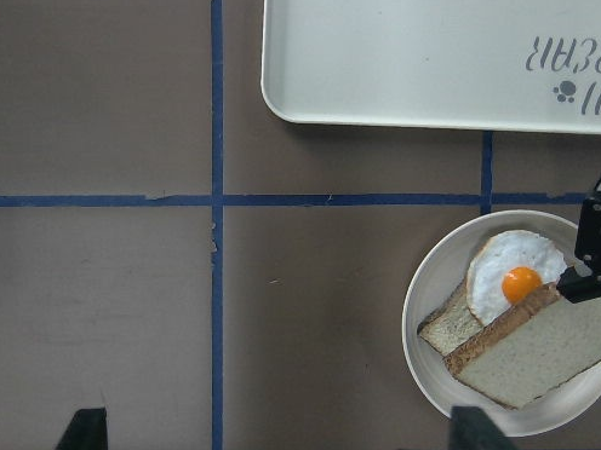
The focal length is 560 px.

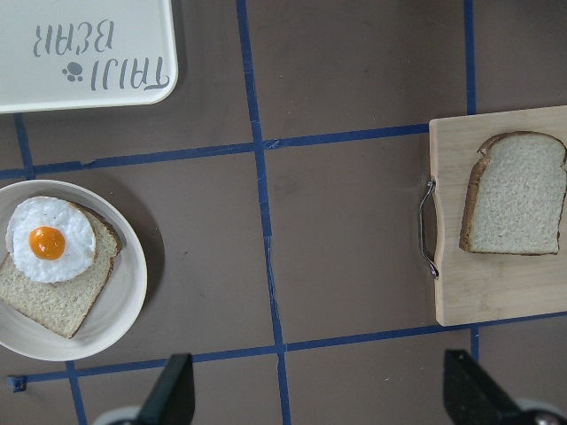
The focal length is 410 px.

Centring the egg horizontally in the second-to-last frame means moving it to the left.
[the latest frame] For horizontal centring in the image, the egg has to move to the right.
